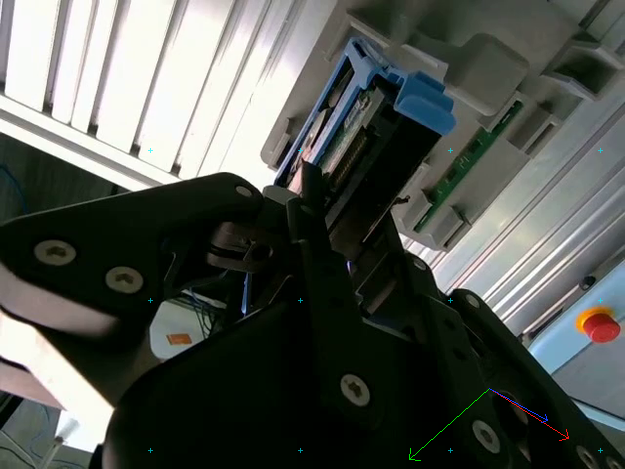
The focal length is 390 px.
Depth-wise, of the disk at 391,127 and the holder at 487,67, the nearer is the disk.
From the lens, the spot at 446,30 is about 29 cm away.
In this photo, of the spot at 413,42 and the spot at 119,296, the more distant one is the spot at 413,42.
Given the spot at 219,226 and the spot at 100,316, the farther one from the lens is the spot at 219,226.
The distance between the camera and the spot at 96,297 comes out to 6 cm.
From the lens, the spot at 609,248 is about 39 cm away.
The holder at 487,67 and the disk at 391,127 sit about 9 cm from each other.
